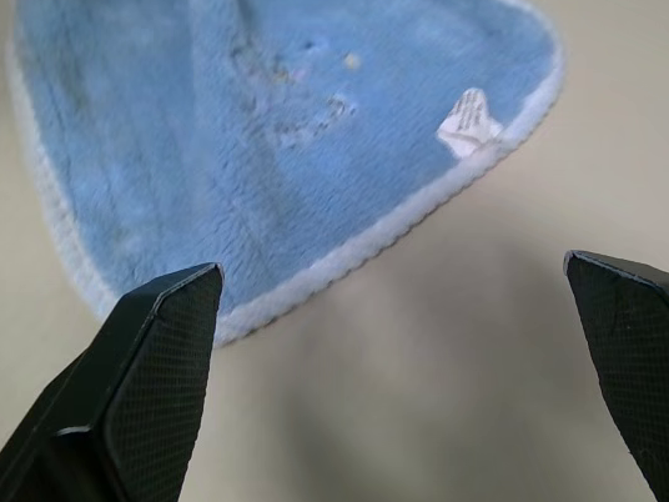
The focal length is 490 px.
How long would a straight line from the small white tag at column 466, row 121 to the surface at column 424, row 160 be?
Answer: 2.5 centimetres
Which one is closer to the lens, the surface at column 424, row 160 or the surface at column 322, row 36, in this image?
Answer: the surface at column 424, row 160
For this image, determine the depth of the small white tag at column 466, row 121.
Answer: 17.3 centimetres
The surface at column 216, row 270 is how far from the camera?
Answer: 10.1 centimetres
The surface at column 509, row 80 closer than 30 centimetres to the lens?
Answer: yes
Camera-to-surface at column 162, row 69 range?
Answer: 18.5 centimetres
